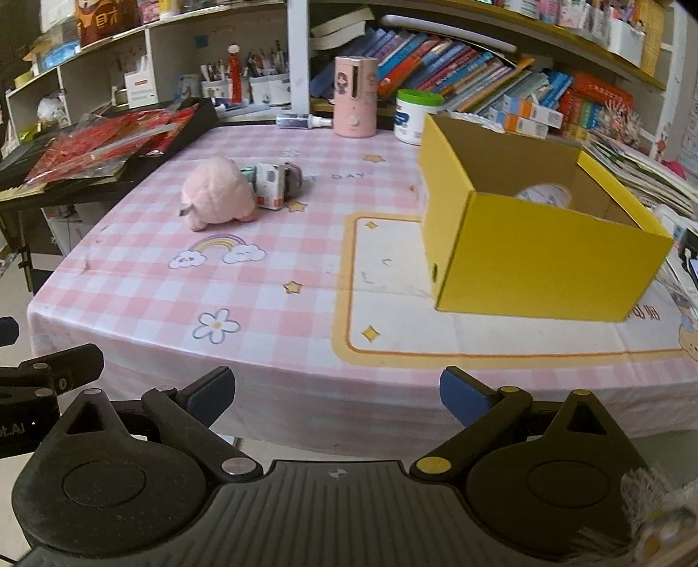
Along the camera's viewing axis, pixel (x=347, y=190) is seventeen inches out.
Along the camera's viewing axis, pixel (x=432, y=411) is ten inches out.
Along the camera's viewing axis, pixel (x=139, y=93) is twenty-seven inches out.
